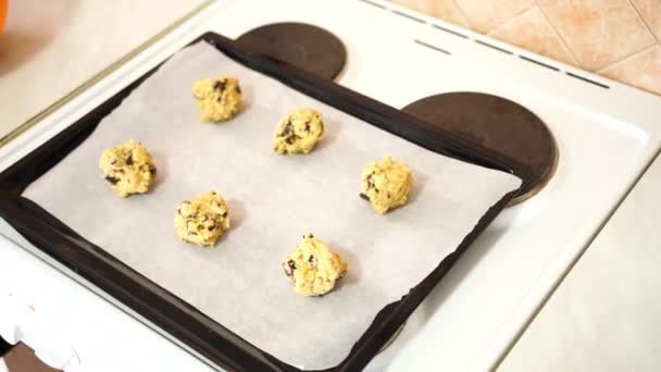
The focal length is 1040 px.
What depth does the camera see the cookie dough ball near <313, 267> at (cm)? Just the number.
99.5

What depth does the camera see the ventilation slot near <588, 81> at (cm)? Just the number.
119.8

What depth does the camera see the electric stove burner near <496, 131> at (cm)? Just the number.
115.1

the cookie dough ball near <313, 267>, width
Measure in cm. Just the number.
5.2

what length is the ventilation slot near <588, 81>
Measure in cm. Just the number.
5.2

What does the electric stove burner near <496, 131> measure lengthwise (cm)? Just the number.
16.2

